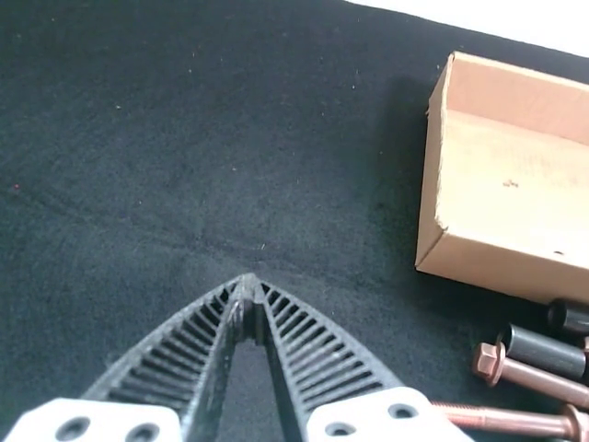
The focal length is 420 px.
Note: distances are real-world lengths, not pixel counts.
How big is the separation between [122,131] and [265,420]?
0.643 feet

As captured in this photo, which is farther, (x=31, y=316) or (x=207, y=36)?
(x=207, y=36)

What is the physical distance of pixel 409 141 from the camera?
29.9 centimetres

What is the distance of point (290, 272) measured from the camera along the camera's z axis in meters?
0.224

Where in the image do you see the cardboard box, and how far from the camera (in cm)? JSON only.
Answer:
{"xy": [496, 249], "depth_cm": 19.4}

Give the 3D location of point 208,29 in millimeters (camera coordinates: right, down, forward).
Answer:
(-65, -156, 355)

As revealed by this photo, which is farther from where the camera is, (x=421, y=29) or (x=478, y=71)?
(x=421, y=29)

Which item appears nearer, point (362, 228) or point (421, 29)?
point (362, 228)

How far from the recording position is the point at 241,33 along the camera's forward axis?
1.175ft

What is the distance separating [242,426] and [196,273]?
77mm

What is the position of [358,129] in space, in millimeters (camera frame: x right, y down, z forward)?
(52, -61, 300)

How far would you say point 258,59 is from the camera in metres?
0.338

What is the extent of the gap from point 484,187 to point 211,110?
0.190m

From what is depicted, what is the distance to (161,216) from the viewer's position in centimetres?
23.6

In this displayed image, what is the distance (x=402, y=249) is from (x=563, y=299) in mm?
82

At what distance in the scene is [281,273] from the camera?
8.78 inches

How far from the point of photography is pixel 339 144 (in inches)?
11.39

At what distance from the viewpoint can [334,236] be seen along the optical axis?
241 millimetres
